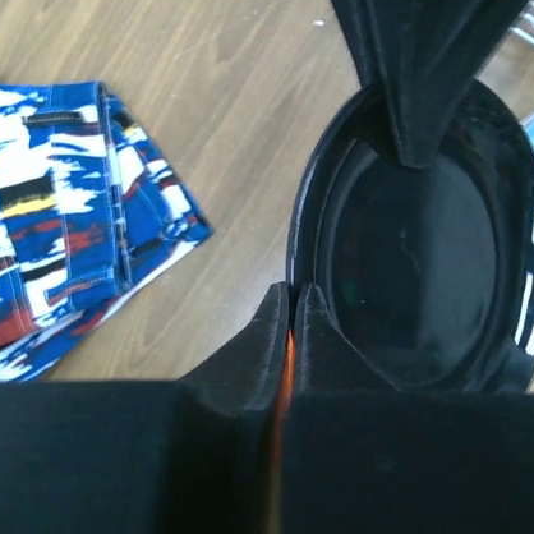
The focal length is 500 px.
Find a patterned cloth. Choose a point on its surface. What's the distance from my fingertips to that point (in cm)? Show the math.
Where the fingertips would meet: pixel (297, 296), depth ≈ 14.9 cm
Patterned cloth: pixel (47, 208), depth ≈ 39.3 cm
Forward = object depth - fingertip depth = 39.3 - 14.9 = 24.4 cm
Right of the fingertips ≈ -20.8 cm
Down from the fingertips ≈ -3.8 cm
Distance = sqrt(forward^2 + right^2 + down^2) = sqrt(24.4^2 + (-20.8)^2 + (-3.8)^2) = 32.3 cm
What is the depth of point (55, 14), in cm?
44.9
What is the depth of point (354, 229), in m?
0.174
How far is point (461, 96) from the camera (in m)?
0.183
